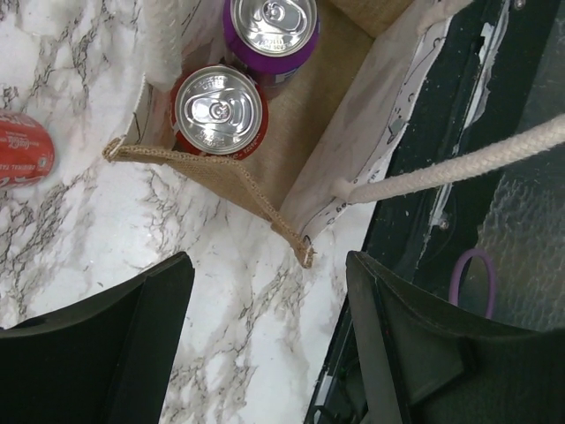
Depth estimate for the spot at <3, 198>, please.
0.306 meters.
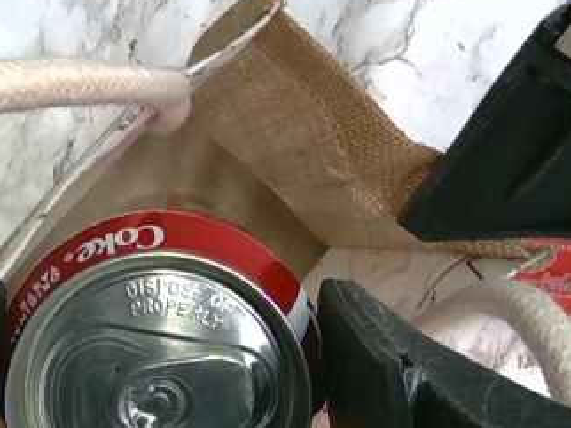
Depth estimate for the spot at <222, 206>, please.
0.352 meters.
